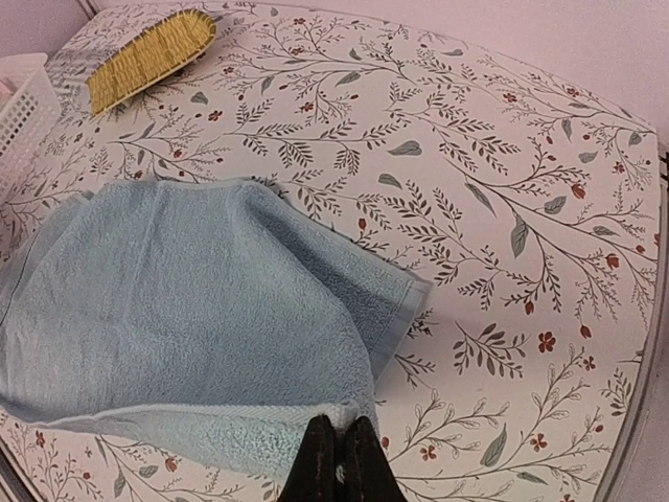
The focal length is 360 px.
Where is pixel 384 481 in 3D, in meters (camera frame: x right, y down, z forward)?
(0.010, 0.047, 0.061)

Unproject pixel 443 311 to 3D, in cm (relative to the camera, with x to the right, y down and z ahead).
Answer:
(8.2, 4.8, 26.0)

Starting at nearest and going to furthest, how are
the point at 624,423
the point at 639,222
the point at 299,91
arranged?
the point at 624,423 → the point at 639,222 → the point at 299,91

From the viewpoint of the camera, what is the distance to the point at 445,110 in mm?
333

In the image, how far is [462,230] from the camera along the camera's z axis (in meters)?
0.283

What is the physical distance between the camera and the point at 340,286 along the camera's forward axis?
28.0 cm

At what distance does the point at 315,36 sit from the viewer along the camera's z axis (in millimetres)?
405

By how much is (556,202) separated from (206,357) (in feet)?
1.101

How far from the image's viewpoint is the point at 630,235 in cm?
25.9

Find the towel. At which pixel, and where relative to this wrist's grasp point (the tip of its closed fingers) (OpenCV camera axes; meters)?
(178,303), offset (-0.141, -0.003, 0.198)

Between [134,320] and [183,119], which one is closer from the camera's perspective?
[134,320]

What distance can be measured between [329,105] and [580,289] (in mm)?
299

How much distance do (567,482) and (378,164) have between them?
31.8 cm

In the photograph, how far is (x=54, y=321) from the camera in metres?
0.304

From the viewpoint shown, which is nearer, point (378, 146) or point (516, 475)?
point (516, 475)

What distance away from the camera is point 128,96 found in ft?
1.195

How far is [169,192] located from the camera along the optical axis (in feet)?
1.101

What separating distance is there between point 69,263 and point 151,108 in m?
0.219
